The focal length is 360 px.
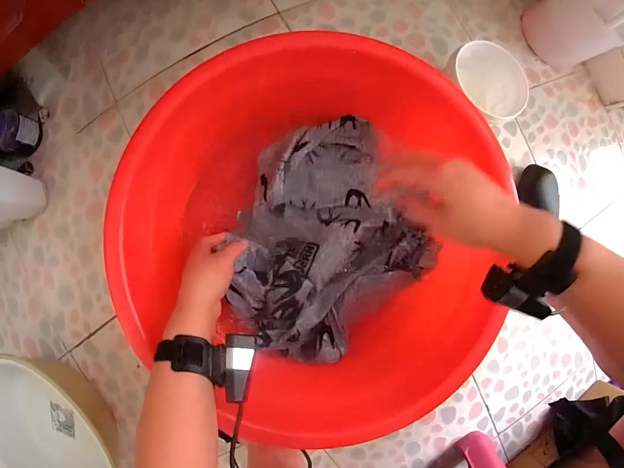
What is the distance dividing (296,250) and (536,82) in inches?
22.76

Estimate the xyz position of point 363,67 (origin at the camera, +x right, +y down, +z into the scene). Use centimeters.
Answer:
(5.3, -19.2, 37.5)

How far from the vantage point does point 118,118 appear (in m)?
0.50

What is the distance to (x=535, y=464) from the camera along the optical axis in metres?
0.52

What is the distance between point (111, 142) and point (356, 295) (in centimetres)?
45.6

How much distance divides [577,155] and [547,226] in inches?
20.77

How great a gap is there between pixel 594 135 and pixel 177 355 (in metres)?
0.86

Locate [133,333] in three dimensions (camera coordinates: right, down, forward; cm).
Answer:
(-20.4, 10.5, 35.7)

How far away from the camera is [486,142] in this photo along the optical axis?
38.2 cm

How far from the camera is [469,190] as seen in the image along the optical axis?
0.863 feet

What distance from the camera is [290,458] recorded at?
0.37m

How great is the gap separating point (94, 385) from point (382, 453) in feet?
1.76

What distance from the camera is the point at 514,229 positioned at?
248mm

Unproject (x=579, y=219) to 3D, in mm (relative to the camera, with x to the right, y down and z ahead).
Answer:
(542, -48, 584)

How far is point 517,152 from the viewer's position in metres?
0.57

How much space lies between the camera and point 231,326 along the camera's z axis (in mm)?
471

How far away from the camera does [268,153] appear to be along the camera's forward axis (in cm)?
48.4

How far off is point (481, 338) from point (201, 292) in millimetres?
329
